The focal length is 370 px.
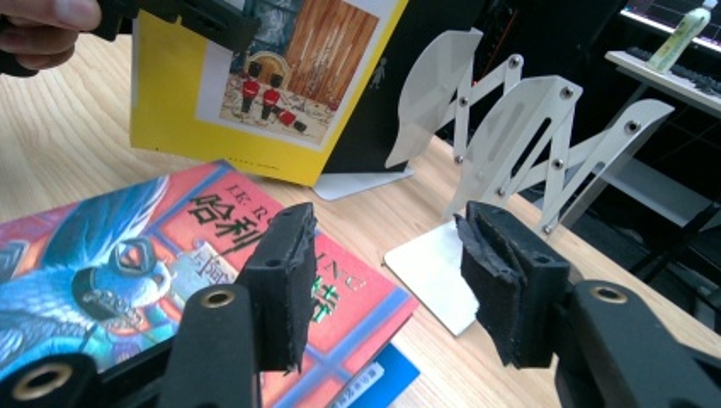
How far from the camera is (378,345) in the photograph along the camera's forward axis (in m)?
0.167

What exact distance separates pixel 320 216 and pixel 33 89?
284 mm

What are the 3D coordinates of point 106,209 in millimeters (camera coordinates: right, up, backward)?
(-137, -3, -199)

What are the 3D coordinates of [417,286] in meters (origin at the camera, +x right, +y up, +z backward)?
(0.045, -0.064, -0.290)

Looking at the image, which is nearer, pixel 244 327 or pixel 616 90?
pixel 244 327

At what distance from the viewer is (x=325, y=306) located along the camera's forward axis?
181 mm

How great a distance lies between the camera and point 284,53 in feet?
0.804

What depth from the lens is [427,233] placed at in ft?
1.128

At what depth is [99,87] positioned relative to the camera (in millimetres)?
364

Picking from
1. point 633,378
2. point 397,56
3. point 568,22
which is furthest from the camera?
point 568,22

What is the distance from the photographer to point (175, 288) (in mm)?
175

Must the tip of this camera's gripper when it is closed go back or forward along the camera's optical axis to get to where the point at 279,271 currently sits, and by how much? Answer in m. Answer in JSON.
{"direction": "back", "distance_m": 0.042}

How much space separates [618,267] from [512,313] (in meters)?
0.419

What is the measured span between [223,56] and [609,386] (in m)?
0.254

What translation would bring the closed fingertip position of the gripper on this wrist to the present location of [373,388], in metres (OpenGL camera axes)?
(-0.002, -0.085, -0.071)

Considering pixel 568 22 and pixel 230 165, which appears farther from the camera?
pixel 568 22

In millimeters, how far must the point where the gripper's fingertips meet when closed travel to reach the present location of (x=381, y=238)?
211

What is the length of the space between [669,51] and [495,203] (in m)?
1.289

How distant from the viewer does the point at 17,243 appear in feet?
0.560

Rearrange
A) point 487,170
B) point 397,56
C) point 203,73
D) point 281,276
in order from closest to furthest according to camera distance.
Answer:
point 281,276
point 203,73
point 397,56
point 487,170

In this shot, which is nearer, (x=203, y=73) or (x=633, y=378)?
(x=633, y=378)

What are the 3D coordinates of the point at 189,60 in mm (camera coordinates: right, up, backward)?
(-109, 92, -235)

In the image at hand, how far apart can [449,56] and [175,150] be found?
0.775 ft

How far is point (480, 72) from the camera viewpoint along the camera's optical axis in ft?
6.599

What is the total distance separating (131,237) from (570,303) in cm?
20.0

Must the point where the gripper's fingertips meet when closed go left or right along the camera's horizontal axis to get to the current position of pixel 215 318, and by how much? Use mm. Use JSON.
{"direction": "left", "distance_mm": 33}

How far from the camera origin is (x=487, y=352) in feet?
0.865
